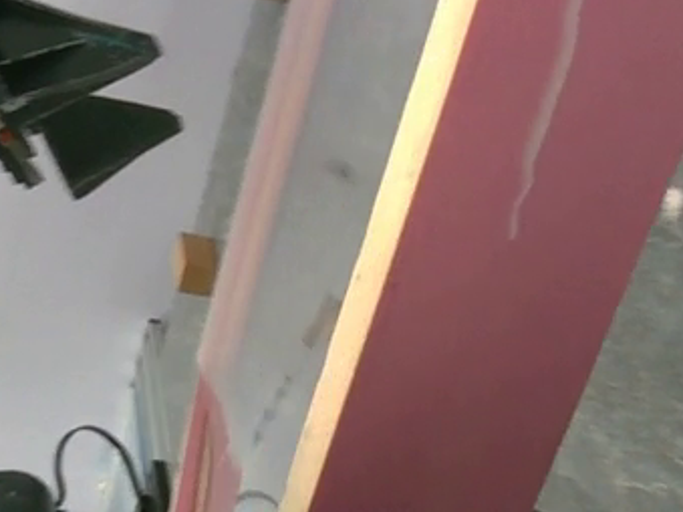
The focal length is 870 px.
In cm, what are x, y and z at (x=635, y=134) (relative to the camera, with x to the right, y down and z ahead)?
(2.3, -0.9, 7.5)

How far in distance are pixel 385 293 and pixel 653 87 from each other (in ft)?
0.084

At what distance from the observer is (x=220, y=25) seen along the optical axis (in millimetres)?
751

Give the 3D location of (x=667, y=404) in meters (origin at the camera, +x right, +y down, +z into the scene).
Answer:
(0.070, 0.033, 0.203)

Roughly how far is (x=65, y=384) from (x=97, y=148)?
0.412 m

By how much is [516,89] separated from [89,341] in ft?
2.665

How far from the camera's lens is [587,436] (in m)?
0.224

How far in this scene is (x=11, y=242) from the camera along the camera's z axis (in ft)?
2.541

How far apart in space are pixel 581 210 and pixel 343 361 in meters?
0.023

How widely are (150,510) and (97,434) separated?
0.891ft

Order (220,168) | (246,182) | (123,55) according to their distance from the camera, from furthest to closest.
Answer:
1. (220,168)
2. (246,182)
3. (123,55)

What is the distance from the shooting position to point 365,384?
7.5cm

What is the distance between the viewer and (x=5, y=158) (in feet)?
1.443

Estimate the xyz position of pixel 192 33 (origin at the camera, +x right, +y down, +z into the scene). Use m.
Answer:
(-0.128, -0.188, 0.747)

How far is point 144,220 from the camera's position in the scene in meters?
0.802

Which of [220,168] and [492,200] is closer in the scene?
[492,200]

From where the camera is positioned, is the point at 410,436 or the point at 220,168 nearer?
the point at 410,436

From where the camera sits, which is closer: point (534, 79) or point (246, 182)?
point (534, 79)

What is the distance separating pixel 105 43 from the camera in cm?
41.9

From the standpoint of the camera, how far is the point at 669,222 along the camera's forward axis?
216mm

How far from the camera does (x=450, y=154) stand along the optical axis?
0.237 feet

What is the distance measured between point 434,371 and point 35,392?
2.738 ft

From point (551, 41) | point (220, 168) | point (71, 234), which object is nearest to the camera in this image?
point (551, 41)
